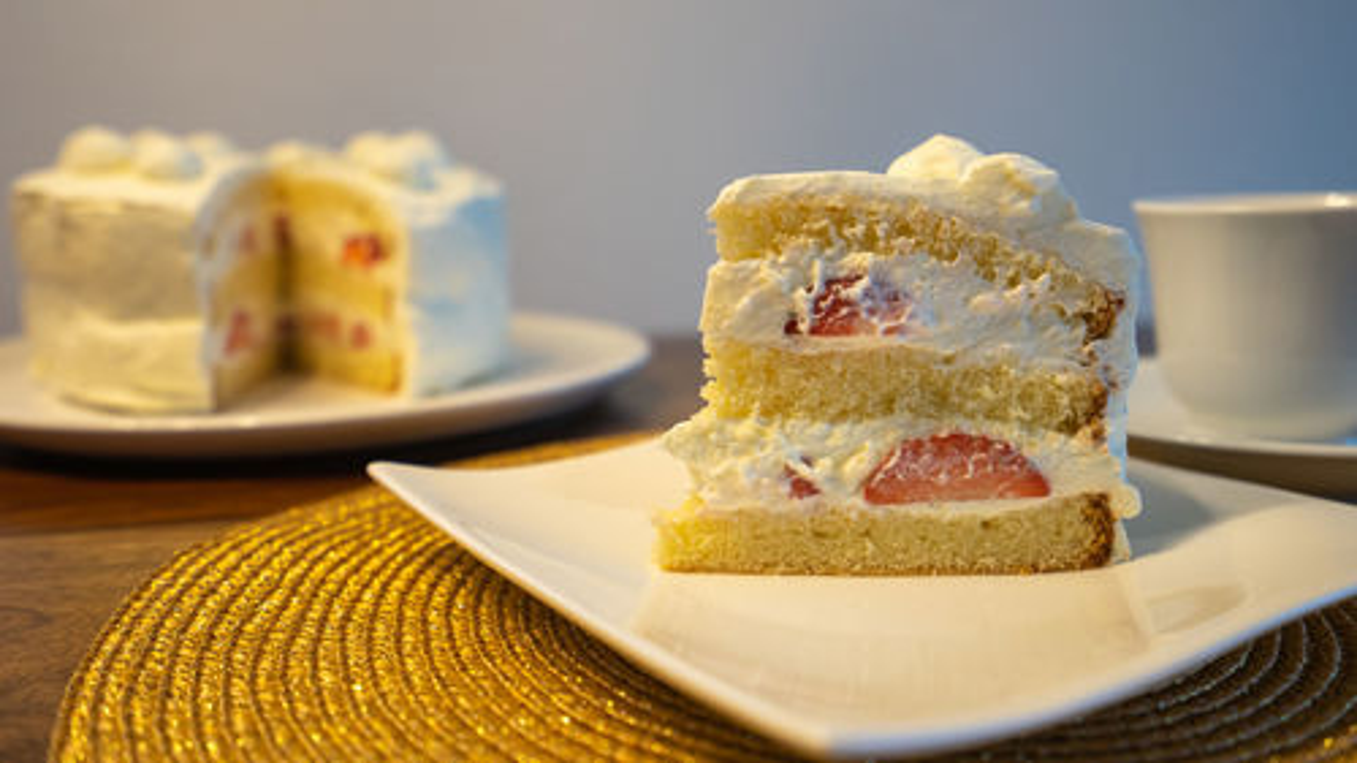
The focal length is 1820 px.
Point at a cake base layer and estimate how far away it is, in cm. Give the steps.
Pixel: (888, 541)
Edge pixels: (655, 547), (1116, 536)
Size in the image = √((1116 − 655)² + (547 − 536)²) = 461 px
Physical size ≈ 7.8 cm
Depth = focal length × physical size / size in the image = 1820 × 7.8 / 461 = 30.8 cm
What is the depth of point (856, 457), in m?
0.308
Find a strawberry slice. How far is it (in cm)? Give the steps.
Pixel: (953, 471)
Edge pixels: (867, 479), (1038, 471)
Size in the image = √((1038 − 867)² + (479 − 471)²) = 171 px
Physical size ≈ 2.9 cm
Depth = focal length × physical size / size in the image = 1820 × 2.9 / 171 = 30.9 cm
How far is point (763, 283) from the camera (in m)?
0.305
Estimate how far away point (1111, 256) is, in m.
0.299
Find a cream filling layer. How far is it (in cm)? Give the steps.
Pixel: (856, 454)
Edge pixels: (666, 443), (1122, 465)
Size in the image = √((1122 − 666)² + (465 − 443)²) = 457 px
Physical size ≈ 7.7 cm
Depth = focal length × physical size / size in the image = 1820 × 7.7 / 457 = 30.7 cm
